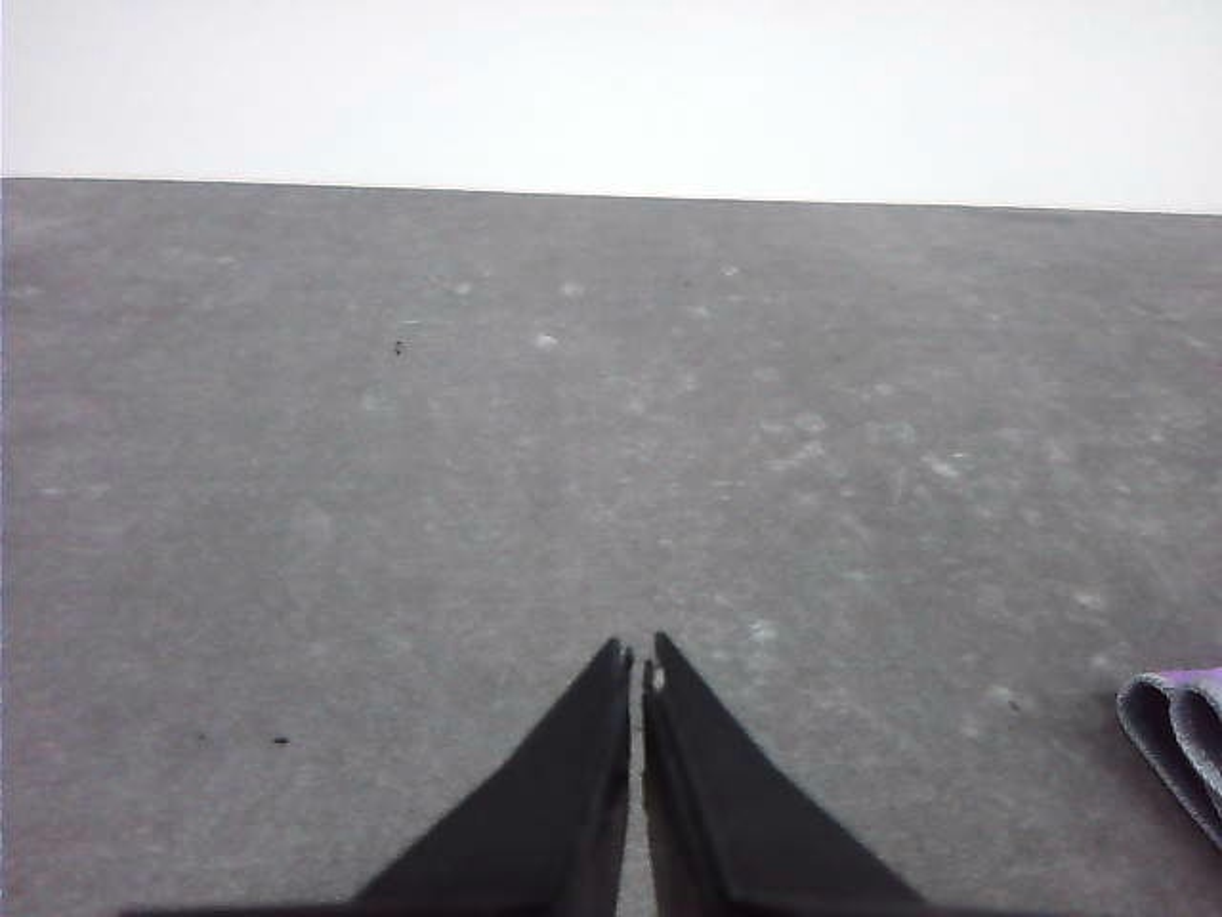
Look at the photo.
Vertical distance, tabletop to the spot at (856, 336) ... 0.000 meters
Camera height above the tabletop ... 0.209 meters
